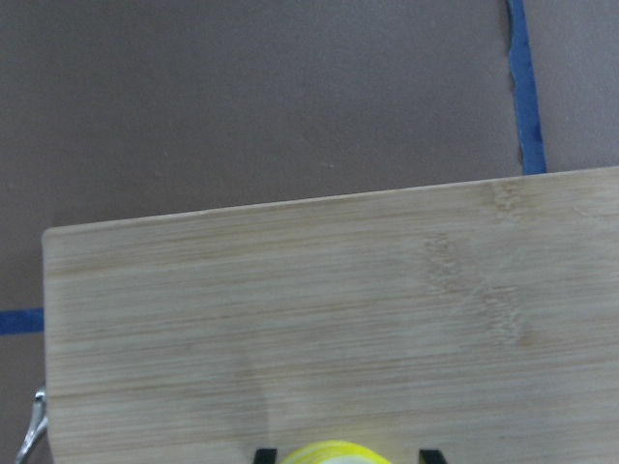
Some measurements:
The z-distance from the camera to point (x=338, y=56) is 20.5cm.
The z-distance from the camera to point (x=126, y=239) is 18.9cm.
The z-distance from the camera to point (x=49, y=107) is 21.1cm.
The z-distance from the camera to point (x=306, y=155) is 20.6cm.
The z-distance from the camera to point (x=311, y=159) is 20.6cm.
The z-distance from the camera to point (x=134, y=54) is 20.9cm.
